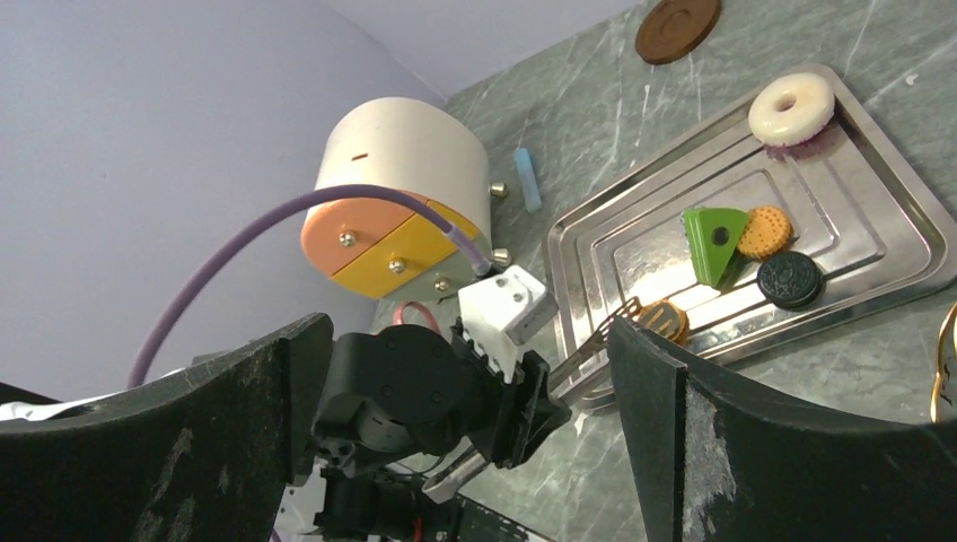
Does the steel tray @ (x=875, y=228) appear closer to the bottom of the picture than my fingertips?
no
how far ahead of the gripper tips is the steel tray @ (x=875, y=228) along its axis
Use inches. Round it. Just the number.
7
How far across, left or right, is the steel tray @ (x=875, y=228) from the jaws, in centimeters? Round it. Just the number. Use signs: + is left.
-31
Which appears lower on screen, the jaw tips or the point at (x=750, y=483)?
the point at (x=750, y=483)
